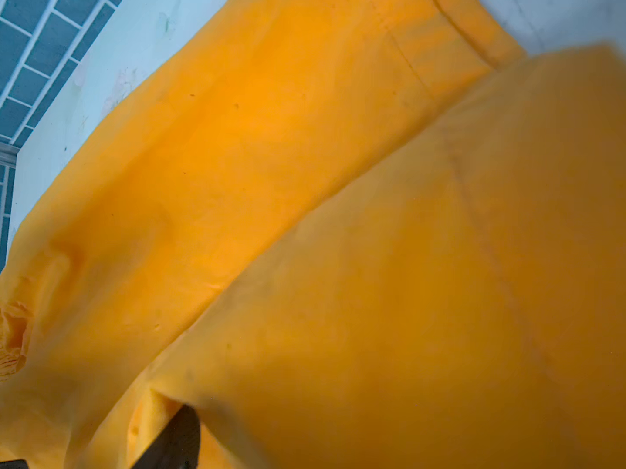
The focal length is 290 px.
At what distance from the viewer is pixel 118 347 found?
206 millimetres

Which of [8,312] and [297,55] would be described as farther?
[8,312]

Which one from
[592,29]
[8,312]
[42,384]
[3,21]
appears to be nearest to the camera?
[592,29]

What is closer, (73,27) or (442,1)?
(442,1)

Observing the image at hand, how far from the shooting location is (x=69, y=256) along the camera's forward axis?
0.230 metres

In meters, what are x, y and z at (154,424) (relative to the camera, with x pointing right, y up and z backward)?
(-0.052, -0.058, -0.090)

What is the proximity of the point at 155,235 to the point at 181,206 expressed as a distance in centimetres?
3.1

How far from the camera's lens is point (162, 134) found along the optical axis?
0.614ft

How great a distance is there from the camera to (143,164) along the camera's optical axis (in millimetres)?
196

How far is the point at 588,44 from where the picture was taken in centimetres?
11.6

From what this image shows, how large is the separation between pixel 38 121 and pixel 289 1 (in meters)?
0.646

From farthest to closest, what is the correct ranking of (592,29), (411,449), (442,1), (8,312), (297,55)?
(8,312) → (297,55) → (442,1) → (592,29) → (411,449)

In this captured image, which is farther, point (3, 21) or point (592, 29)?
point (3, 21)

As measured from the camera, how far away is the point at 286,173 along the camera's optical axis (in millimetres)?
168

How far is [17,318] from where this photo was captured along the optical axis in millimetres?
263

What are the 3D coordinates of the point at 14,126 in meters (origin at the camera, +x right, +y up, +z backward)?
(-0.583, 0.197, -0.530)

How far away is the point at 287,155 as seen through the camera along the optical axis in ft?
0.555

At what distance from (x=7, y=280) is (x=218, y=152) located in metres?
0.248

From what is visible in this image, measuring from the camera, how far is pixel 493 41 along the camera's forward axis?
12.8 centimetres

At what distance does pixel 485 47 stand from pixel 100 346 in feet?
0.950

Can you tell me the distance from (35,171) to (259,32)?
527mm

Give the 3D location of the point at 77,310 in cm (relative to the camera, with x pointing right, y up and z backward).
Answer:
(-19.8, -6.0, -22.8)

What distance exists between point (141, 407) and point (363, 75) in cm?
16.6
